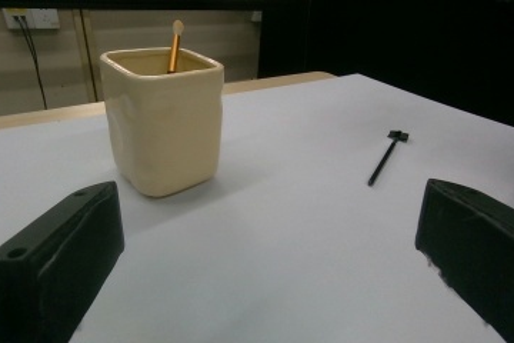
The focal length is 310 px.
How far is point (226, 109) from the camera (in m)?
0.461
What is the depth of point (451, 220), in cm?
7.3
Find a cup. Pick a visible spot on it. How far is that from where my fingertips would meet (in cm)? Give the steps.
Where the fingertips would meet: at (265, 191), depth ≈ 11.4 cm
Cup: at (163, 117), depth ≈ 23.1 cm
Forward = object depth − fingertip depth = 23.1 − 11.4 = 11.7 cm
Right of the fingertips ≈ -6.6 cm
Down from the fingertips ≈ -4.7 cm
Straight-line distance = √(forward² + right² + down²) = √(11.7² + (-6.6)² + (-4.7)²) = 14.2 cm
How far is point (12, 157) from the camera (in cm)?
31.3
